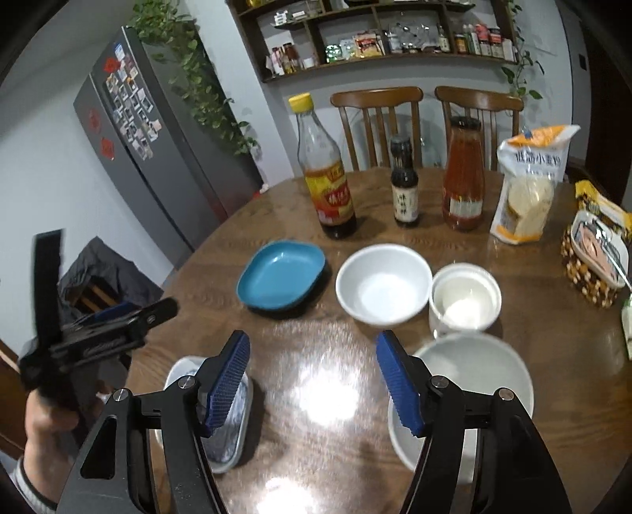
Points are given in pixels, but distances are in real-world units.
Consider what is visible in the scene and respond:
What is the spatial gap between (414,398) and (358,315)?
19.4cm

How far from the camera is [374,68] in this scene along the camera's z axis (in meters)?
0.890

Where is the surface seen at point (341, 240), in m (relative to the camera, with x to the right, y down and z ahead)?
(0.049, -0.053, 0.425)

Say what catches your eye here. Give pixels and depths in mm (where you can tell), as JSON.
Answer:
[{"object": "flour bag", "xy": [526, 190]}, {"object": "grey fridge", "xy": [157, 158], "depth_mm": 970}, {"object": "patterned plate", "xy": [234, 431], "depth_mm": 236}, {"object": "small white cup", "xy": [464, 301], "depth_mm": 266}, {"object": "large white bowl", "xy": [474, 363], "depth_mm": 196}]

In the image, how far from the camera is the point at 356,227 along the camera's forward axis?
16.97 inches

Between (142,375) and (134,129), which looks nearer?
(142,375)

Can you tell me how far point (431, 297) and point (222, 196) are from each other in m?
1.260

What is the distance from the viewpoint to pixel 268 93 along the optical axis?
3.432 ft

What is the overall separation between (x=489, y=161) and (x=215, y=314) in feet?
4.365

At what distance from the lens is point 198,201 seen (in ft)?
3.802

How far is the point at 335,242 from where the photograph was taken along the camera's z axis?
426mm

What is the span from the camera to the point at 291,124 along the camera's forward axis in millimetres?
1290

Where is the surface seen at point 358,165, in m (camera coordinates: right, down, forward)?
(0.237, -0.556, 1.187)

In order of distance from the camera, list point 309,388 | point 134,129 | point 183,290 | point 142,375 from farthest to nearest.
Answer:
point 134,129 → point 183,290 → point 142,375 → point 309,388

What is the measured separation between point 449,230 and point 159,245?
6.347ft

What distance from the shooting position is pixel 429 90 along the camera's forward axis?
0.883m

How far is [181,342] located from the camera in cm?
36.7
